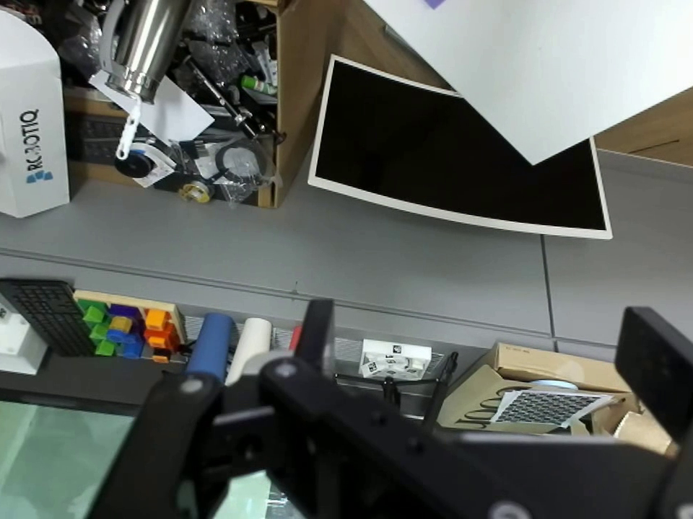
the monitor near column 448, row 158 observed depth: 1.3 meters
the spot at column 75, row 414 distance from the monitor near column 448, row 158: 1.2 meters
camera-to-spot at column 409, row 313 distance: 1.2 meters
Distance (the spot at column 276, row 299, the spot at column 326, row 391): 1.1 meters
front-most of the spot at column 326, row 391, the spot at column 444, row 410: the spot at column 326, row 391
